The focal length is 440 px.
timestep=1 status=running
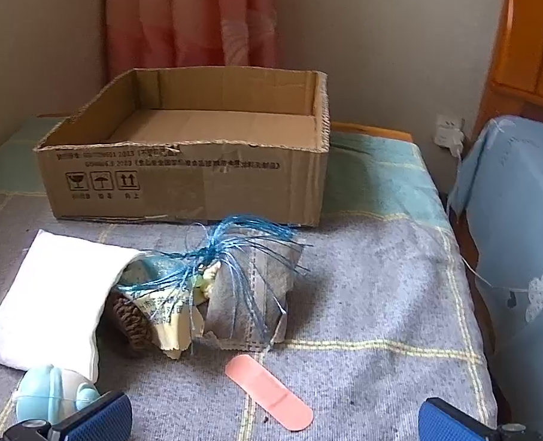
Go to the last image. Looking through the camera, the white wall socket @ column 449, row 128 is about 129.3 cm away.
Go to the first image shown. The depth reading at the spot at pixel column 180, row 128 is 53.1 cm.
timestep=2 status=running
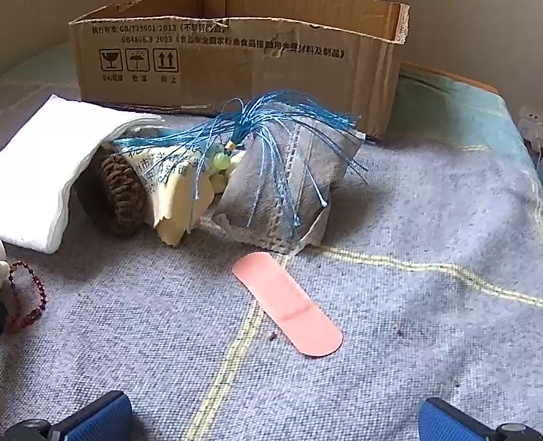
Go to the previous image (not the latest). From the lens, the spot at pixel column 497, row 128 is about 101.7 cm away.
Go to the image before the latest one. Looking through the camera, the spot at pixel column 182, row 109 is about 58.3 cm away.
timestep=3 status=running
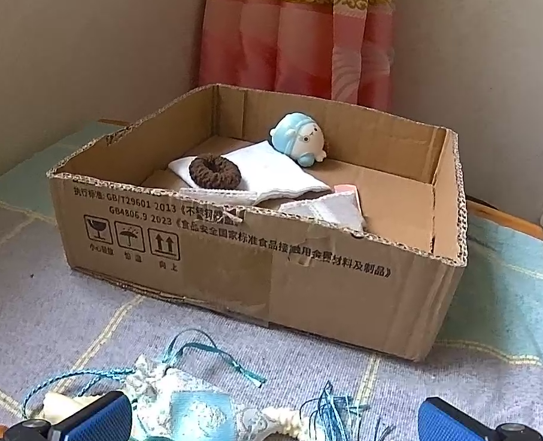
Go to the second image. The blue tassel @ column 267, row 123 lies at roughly 23.5 cm from the camera.
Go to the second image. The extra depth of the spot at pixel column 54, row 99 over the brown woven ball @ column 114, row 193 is 6.6 cm.
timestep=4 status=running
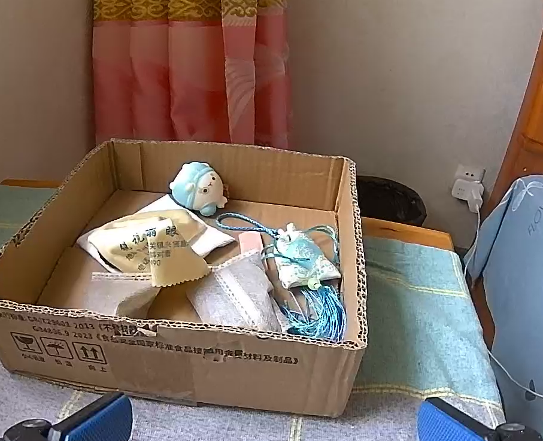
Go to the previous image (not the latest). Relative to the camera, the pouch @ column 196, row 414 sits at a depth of 17.8 cm.
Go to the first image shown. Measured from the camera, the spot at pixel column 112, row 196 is 38.0 cm away.
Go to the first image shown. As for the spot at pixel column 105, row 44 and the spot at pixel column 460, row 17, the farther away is the spot at pixel column 460, row 17.
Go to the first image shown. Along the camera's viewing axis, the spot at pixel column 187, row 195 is 37.6 cm out.
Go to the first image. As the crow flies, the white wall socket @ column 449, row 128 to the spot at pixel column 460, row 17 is 35.6 cm.
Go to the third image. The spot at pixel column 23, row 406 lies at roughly 20.0 cm from the camera.
